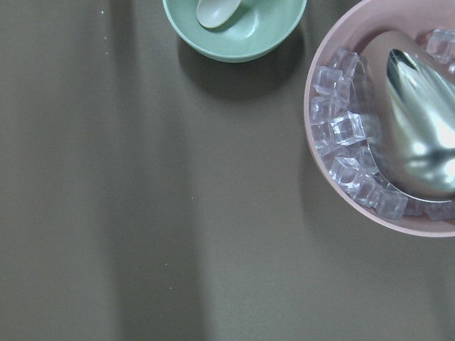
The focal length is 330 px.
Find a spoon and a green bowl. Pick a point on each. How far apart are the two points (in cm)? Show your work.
Spoon: at (214, 13), depth ≈ 35.0 cm
Green bowl: at (259, 24), depth ≈ 35.2 cm
Difference across the image ≈ 5.0 cm
Depth difference = 35.2 - 35.0 = 0.2 cm
Total distance = sqrt(difference across the image^2 + depth difference^2) = sqrt(5.0^2 + 0.2^2) = 5.0 cm
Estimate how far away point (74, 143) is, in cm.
35.5
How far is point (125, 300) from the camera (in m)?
0.343
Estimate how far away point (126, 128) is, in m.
0.354
